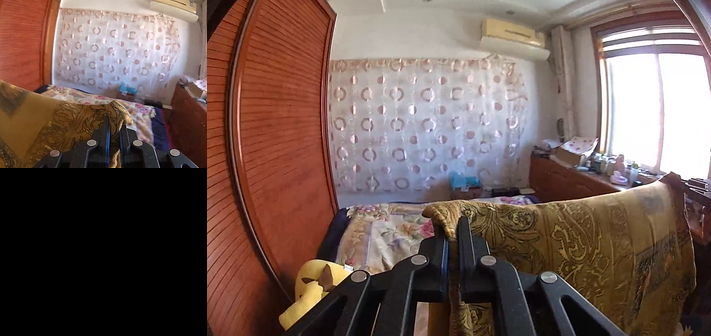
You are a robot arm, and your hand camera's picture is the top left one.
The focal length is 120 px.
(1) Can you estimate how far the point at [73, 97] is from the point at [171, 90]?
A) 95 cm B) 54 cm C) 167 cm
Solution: C) 167 cm
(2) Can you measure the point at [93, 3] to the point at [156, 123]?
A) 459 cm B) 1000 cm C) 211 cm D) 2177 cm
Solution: C) 211 cm
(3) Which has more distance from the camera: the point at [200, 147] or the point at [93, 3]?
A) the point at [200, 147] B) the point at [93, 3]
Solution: B) the point at [93, 3]
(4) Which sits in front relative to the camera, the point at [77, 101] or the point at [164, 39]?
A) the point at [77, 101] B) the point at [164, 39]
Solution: A) the point at [77, 101]
